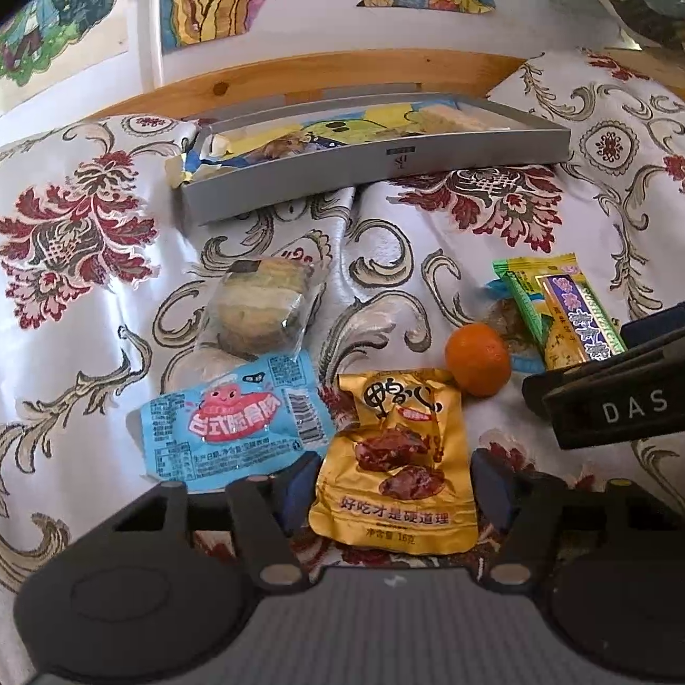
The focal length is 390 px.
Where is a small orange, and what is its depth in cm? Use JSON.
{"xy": [477, 358], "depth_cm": 18.5}
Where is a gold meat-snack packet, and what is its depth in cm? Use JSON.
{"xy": [393, 463], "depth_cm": 15.4}
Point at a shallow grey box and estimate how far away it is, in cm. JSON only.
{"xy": [371, 163], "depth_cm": 27.4}
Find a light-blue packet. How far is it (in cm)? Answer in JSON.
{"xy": [230, 417], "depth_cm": 16.6}
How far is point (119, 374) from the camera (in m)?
0.17
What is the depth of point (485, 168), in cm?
30.7
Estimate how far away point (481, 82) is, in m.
0.47
